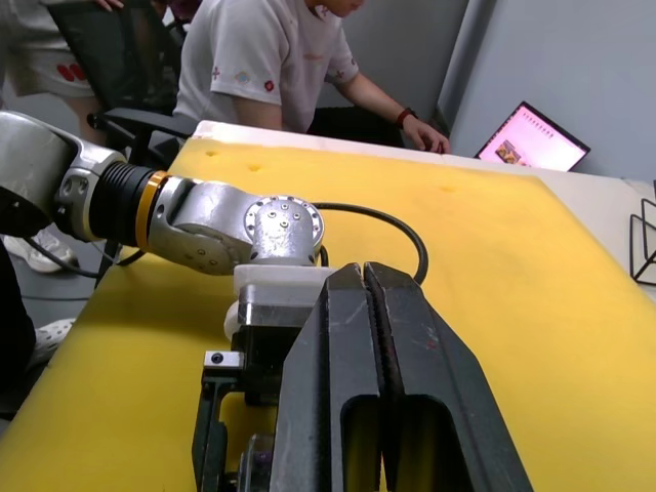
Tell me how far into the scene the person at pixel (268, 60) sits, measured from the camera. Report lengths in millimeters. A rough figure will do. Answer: 846mm
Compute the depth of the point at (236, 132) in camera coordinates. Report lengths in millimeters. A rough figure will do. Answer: 625mm
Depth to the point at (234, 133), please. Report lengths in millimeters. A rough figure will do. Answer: 618mm
